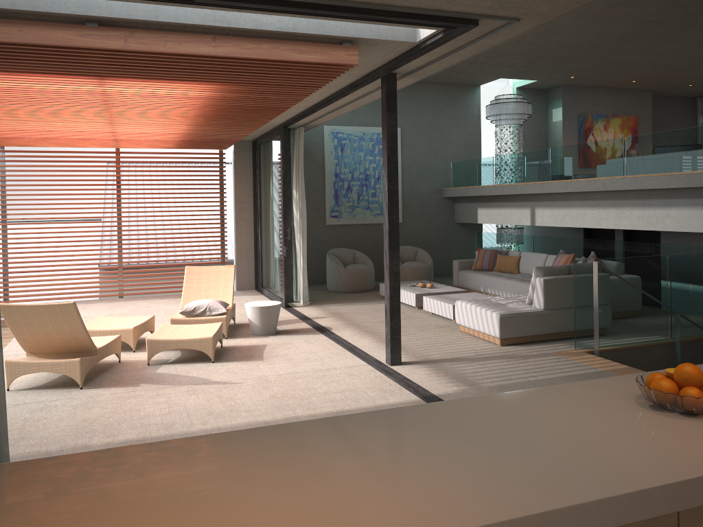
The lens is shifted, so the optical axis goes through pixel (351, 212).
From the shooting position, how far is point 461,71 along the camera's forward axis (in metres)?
12.3

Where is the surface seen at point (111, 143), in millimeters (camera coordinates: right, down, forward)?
(-4071, -1180, 10294)

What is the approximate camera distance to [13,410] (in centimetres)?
501

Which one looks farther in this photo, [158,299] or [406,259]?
[406,259]

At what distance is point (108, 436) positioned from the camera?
4.39 metres

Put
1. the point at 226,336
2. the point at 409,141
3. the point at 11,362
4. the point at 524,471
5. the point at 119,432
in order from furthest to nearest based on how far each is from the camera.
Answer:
the point at 409,141
the point at 226,336
the point at 11,362
the point at 119,432
the point at 524,471

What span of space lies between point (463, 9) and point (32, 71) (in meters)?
3.50

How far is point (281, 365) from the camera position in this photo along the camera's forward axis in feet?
20.6

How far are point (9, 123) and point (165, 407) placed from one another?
15.9ft

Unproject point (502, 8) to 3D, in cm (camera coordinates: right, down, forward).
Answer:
(103, -139, 414)

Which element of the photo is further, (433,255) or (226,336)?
(433,255)

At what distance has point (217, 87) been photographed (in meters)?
5.72

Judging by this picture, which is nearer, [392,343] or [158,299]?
[392,343]

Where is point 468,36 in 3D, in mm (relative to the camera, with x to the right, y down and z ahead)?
(928, -1400, 4809)

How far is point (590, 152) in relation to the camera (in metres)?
9.42

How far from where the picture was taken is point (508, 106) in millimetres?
13347

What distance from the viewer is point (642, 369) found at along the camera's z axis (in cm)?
683

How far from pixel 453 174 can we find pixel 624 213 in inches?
195

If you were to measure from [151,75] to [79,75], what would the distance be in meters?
0.58

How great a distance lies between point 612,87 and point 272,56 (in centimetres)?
1194

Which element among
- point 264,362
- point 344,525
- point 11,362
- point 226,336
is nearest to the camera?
point 344,525

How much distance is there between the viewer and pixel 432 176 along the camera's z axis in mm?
13397

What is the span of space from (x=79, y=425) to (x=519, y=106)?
36.0 feet
